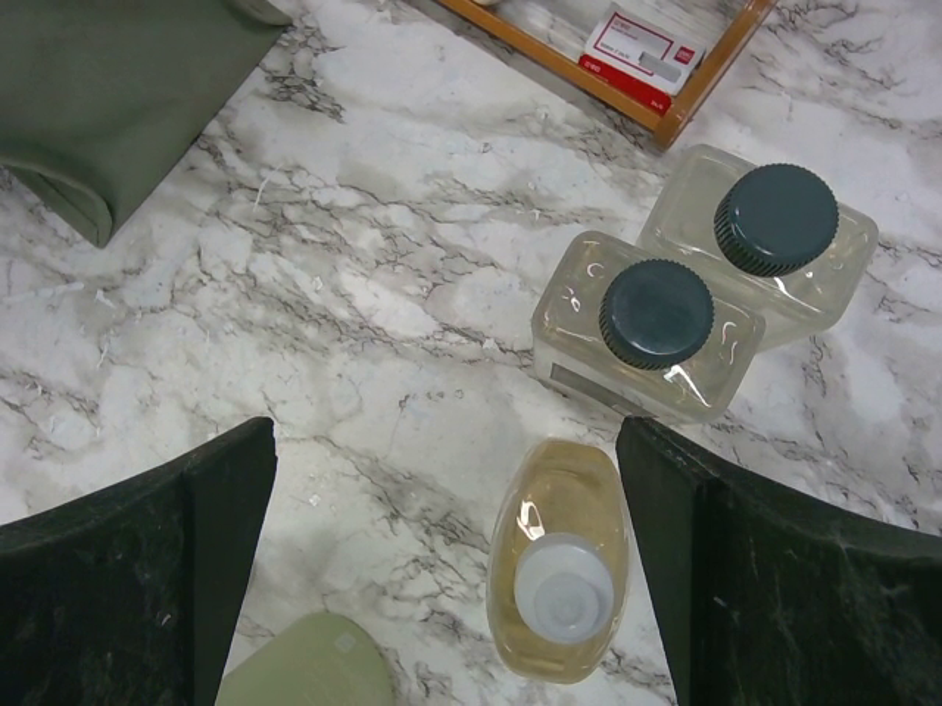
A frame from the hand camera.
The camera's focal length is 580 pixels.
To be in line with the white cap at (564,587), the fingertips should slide 1.3 inches right.
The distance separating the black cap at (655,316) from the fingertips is 3.1 inches.
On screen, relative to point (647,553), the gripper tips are higher.
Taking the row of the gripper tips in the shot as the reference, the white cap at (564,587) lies below it.
